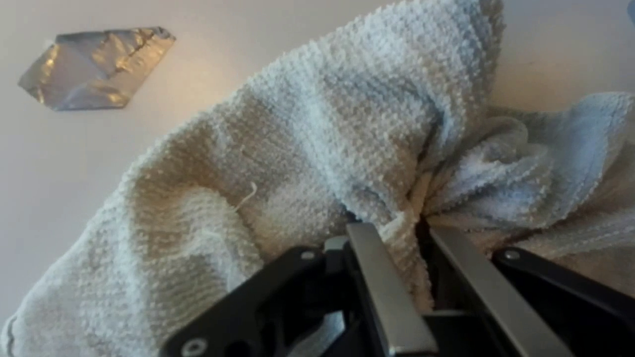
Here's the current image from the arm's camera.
Relative to the camera, the point at (462, 277) sits at a depth of 0.11m.
The depth of the white towel located at (297, 139) is 0.14m.
When the crumpled silvery scrap located at (99, 70) and the point at (194, 336) are compared by distance to the camera, the closer is the point at (194, 336).
The range from the camera to the point at (159, 323) is 0.12m.
From the viewpoint, the point at (73, 195) is farther than the point at (171, 231) by approximately 0.04m.
The point at (157, 240) appears at a camera distance of 0.13m.
distance from the point at (171, 231) to the crumpled silvery scrap located at (99, 70) is roughly 0.10m
The z-distance from the camera to the point at (586, 71) is 0.18m.
